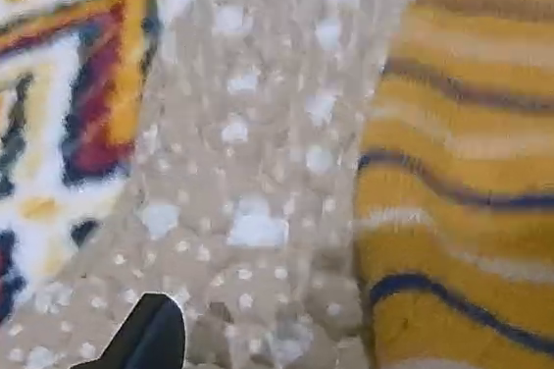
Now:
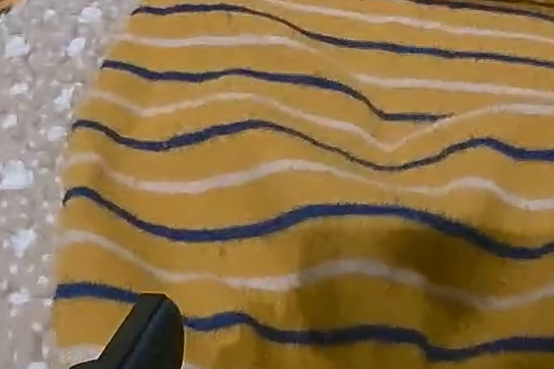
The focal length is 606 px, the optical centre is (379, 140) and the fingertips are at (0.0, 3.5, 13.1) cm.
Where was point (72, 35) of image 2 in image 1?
[318, 18]
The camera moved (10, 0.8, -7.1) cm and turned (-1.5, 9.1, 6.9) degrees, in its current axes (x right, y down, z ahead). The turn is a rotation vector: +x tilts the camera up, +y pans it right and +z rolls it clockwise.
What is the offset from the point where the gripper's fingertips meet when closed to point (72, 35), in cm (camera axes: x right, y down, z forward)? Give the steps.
Same point in image 1: (318, 18)
Lens distortion: too large to triangulate
Depth by eye ≈ 29.2 cm
Right of the camera ≈ -16.5 cm
Down from the camera ≈ -5.6 cm
From the fingertips = (right, down, depth) − fingertips = (-16.5, -5.6, 29.2) − (0.0, 3.5, 13.1) = (-16.5, -9.1, 16.1) cm
Would the fingertips close on that exact spot? no
